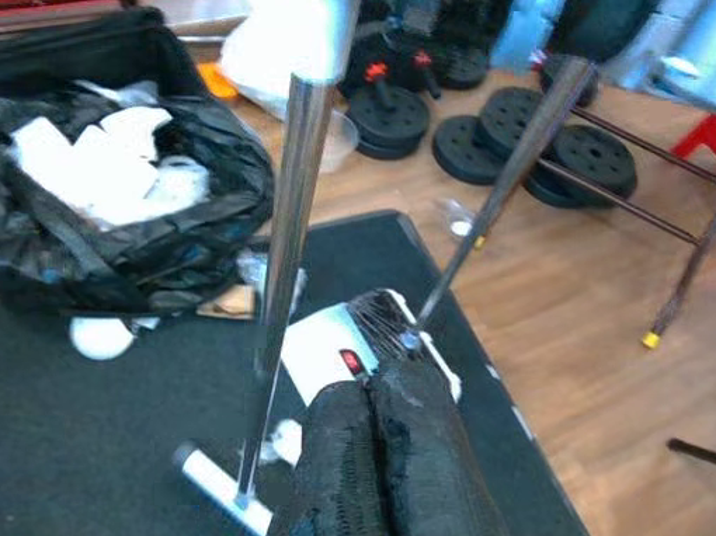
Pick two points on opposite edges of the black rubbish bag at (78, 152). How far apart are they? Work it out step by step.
True size ≈ 44.0 cm
Endpoints: (51, 30), (114, 314)
Size in the image = sqrt((114 - 51)^2 + (314 - 30)^2) = 291 px
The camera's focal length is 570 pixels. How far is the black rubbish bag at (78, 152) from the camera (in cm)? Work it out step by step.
Distance = focal length * true size / size in the image = 570 * 44.0 / 291 = 86.2 cm
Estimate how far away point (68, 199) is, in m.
0.85
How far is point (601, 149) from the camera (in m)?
1.20
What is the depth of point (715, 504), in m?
0.94
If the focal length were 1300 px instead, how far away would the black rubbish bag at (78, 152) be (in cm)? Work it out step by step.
Distance = focal length * true size / size in the image = 1300 * 44.0 / 291 = 196.6 cm
